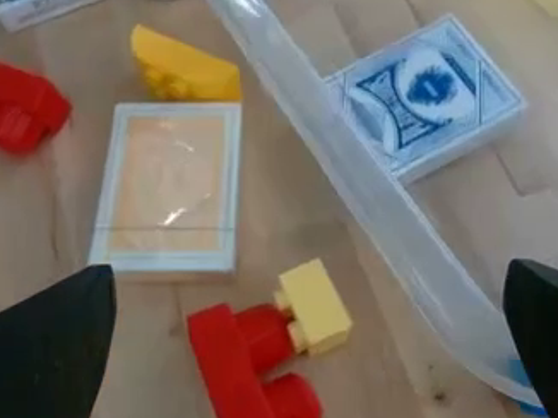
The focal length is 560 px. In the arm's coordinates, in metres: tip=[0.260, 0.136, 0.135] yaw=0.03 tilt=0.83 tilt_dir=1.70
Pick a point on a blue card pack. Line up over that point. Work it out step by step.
Blue card pack: pixel (432, 95)
Spot straight below the gripper: (334, 396)
Error right in the image ≈ 0.056 m
Error up in the image ≈ 0.141 m
Image right, in the arm's axes = (cos(yaw), sin(yaw)) = (cos(0.03), sin(0.03)) = (1.000, 0.030)
Image up, in the arm's axes = (-sin(yaw), cos(yaw)) = (-0.030, 1.000)
Move = error right × image right + error up × image up = 0.056 × (1.000, 0.030) + 0.141 × (-0.030, 1.000) = (0.052, 0.143) m
Goal = tip + move = (0.260, 0.136) + (0.052, 0.143) = (0.312, 0.279) m
Length of the move = √(0.052² + 0.143²) = 0.152 m
Lined up to begin with (within 0.02 m)? 0.152 ≥ 0.02, so no
